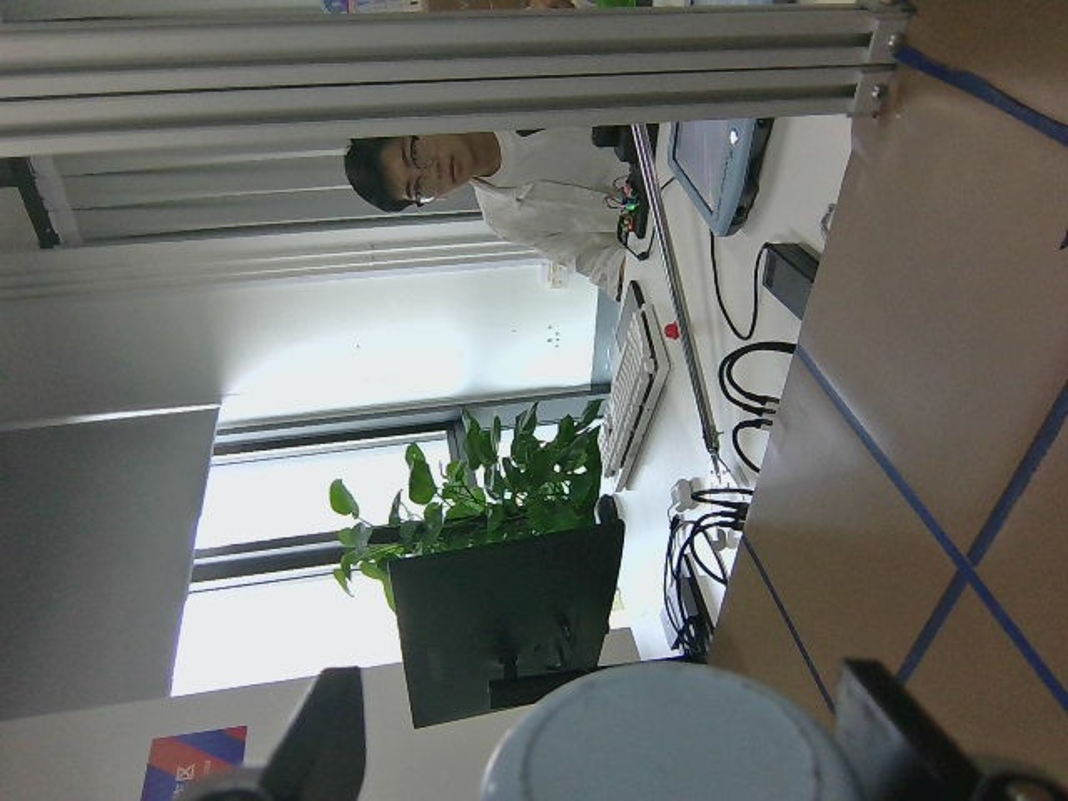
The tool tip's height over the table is 30 cm.
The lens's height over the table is 33 cm.
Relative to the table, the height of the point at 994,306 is 0 cm.
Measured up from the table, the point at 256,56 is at 38 cm.
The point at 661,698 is 30 cm above the table.
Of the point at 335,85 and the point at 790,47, the point at 790,47 is lower.
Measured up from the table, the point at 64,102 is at 48 cm.
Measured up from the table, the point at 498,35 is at 25 cm.
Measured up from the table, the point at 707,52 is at 13 cm.
